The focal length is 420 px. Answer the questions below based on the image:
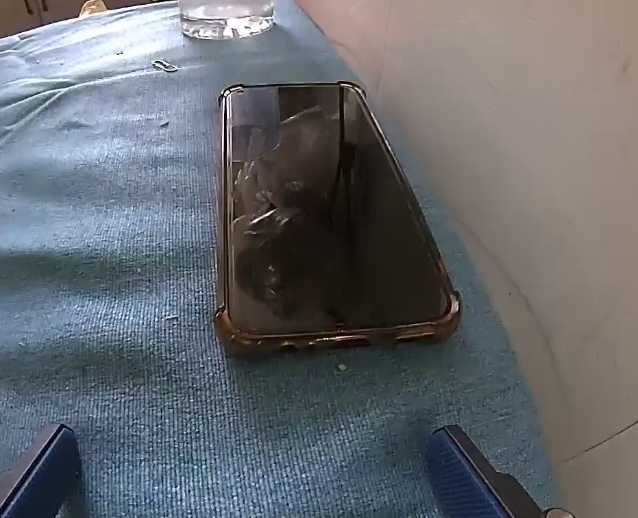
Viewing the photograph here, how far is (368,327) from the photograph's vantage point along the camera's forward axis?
12.8cm

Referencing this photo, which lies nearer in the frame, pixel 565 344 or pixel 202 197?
pixel 202 197

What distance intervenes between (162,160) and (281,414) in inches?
5.17

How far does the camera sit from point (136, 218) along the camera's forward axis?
15.9cm

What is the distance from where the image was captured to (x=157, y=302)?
135 millimetres

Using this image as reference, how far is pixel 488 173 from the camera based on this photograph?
319 mm

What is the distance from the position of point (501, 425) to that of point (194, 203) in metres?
0.141

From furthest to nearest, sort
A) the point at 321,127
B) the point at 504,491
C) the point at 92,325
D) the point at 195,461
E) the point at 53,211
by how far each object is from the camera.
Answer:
the point at 321,127
the point at 53,211
the point at 92,325
the point at 195,461
the point at 504,491

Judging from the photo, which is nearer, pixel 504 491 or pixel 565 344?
pixel 504 491

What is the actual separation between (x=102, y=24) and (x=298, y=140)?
0.306 meters

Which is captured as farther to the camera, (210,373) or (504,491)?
(210,373)

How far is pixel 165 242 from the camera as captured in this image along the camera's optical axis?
0.499 feet

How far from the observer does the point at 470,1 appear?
282 mm

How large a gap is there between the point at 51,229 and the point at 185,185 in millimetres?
62

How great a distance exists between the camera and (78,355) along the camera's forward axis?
0.385 ft

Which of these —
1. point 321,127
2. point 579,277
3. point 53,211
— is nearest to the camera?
point 53,211

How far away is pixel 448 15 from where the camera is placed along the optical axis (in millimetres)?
316

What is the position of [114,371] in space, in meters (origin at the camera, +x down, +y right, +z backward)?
(0.034, -0.063, -0.116)

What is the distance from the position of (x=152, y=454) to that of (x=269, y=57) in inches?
10.35

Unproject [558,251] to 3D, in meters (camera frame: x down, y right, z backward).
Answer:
(-0.009, 0.162, -0.250)

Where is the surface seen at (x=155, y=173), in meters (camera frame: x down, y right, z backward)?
(-0.040, -0.073, -0.178)

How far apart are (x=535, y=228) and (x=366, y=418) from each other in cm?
22.1

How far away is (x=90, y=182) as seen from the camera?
17.1cm
